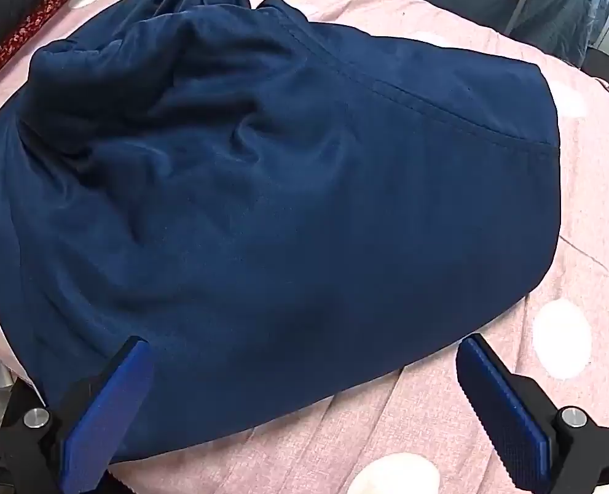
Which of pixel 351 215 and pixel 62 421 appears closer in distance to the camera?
pixel 62 421

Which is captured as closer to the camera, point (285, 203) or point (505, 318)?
point (285, 203)

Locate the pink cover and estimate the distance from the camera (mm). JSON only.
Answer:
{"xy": [582, 335], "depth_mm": 268}

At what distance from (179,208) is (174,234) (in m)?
0.01

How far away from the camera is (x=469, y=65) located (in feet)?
0.67

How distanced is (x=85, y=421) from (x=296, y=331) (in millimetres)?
117

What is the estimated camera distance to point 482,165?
198 millimetres

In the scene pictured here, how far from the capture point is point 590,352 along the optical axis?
0.854 feet

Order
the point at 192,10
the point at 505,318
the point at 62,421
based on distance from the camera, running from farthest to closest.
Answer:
the point at 505,318
the point at 192,10
the point at 62,421

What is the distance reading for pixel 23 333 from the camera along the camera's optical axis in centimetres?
20.4

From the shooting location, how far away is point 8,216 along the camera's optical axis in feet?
0.71

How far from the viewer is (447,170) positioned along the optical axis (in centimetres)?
18.9

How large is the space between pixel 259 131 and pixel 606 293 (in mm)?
351

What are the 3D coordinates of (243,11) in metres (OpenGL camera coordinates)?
(-0.029, 0.113, -0.155)

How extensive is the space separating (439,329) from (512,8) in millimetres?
830

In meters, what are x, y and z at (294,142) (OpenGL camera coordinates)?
(-0.004, 0.046, -0.164)

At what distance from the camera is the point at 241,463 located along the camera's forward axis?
0.24 metres

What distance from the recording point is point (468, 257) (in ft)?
0.68
